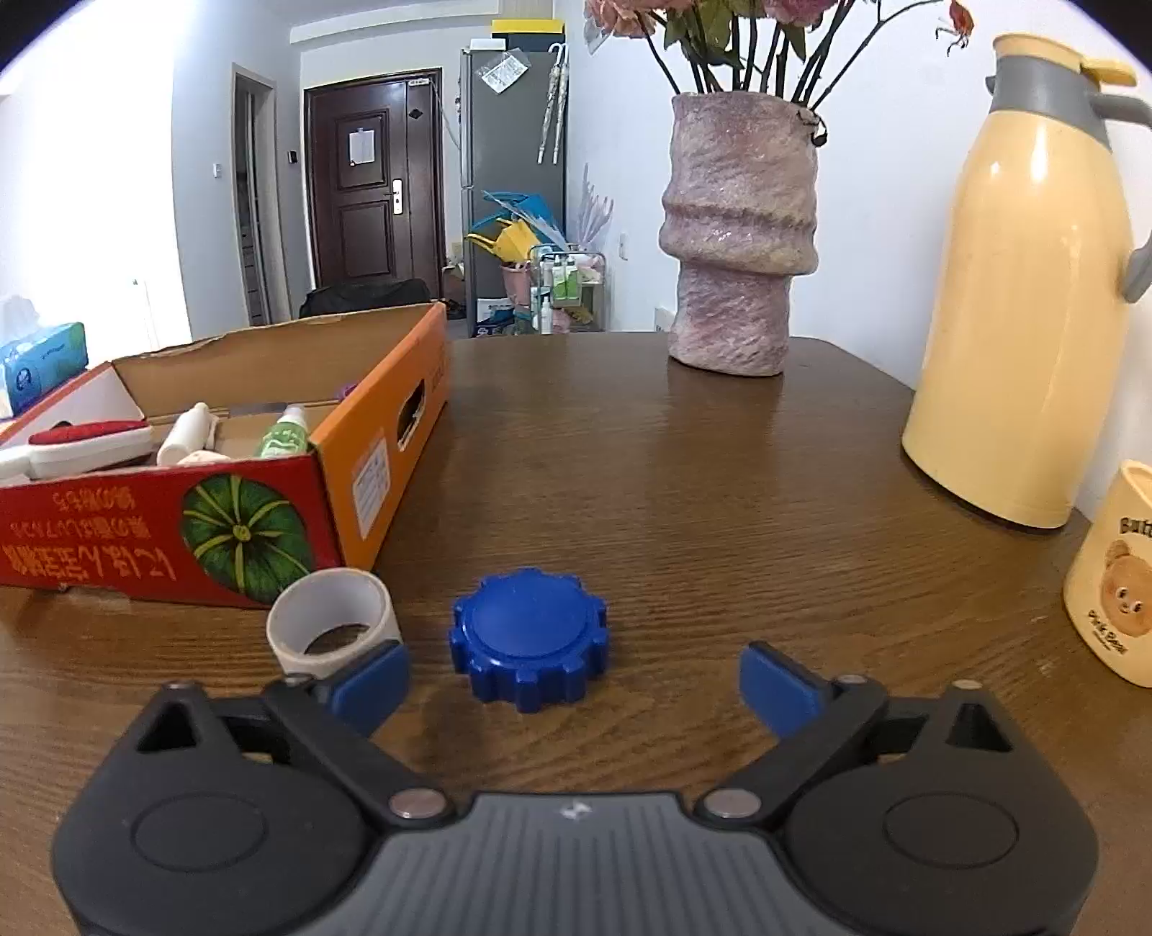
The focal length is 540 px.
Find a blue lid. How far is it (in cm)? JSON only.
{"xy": [530, 635], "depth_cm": 16.7}
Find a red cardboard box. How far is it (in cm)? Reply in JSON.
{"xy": [230, 531], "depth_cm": 16.7}
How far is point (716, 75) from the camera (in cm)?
79.7
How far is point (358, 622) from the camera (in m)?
0.187
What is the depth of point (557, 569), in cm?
22.2
